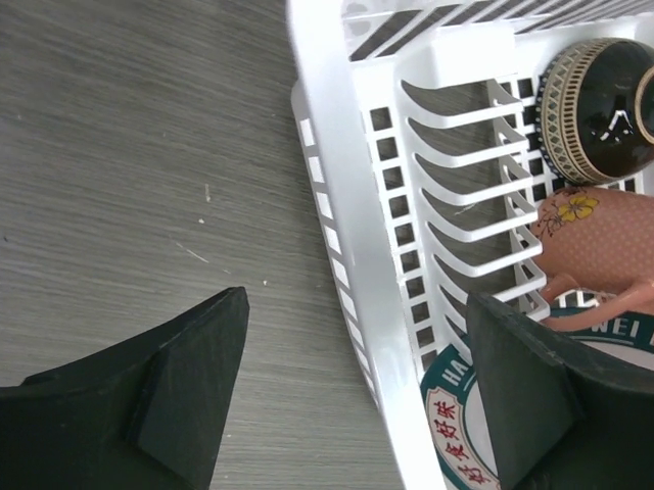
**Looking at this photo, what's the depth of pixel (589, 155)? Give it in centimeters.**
29.2 centimeters

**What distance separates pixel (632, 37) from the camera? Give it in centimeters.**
33.0 centimeters

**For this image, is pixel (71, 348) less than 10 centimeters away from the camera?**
nope

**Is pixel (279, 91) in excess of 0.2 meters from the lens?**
yep

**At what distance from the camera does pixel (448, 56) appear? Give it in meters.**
0.246 meters

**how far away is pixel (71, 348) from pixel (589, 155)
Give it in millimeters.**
353 millimeters

